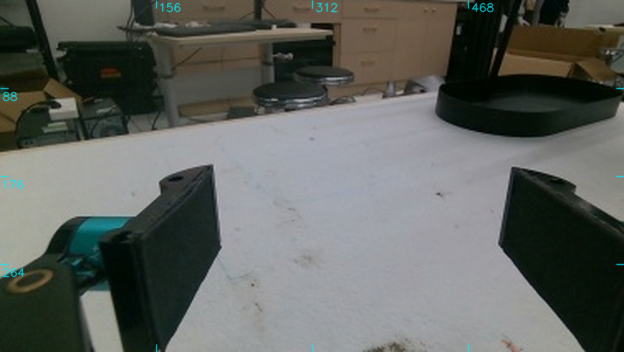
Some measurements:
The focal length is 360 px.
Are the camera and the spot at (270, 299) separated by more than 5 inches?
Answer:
yes
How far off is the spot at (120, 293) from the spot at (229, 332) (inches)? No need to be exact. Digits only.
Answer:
4
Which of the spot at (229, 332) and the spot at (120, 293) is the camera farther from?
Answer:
spot at (229, 332)
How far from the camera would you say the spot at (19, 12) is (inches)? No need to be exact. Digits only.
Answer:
94
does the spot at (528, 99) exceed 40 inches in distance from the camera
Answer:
no
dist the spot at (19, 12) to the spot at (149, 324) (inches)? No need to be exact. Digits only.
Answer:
126
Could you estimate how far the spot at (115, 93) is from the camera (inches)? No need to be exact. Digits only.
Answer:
89
